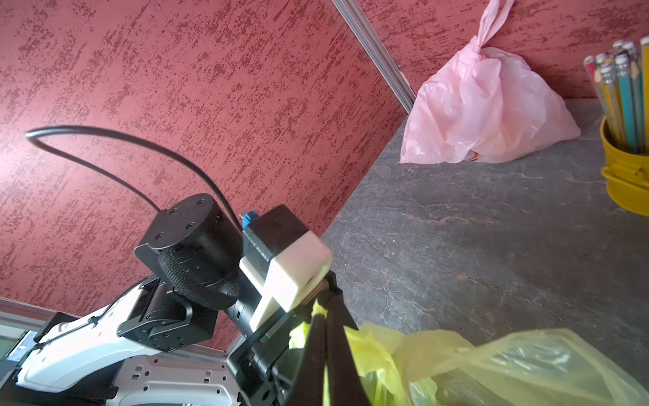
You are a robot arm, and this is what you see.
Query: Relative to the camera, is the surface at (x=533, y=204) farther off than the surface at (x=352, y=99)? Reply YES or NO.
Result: NO.
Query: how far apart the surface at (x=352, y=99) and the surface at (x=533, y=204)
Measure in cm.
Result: Somewhere around 49.4 cm.
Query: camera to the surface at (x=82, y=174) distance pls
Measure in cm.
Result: The surface at (x=82, y=174) sits about 49.5 cm away.
